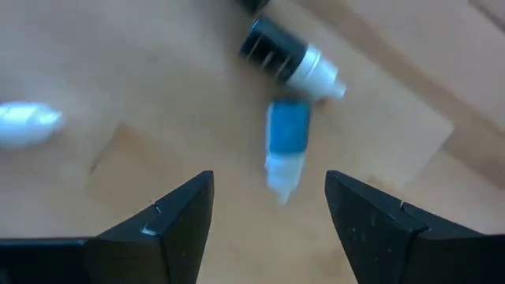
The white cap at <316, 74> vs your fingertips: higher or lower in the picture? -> Higher.
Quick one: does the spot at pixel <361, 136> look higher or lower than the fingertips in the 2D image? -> Higher.
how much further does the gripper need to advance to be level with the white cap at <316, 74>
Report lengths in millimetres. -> Approximately 14 mm.
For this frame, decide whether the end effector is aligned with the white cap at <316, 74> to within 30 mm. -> No.
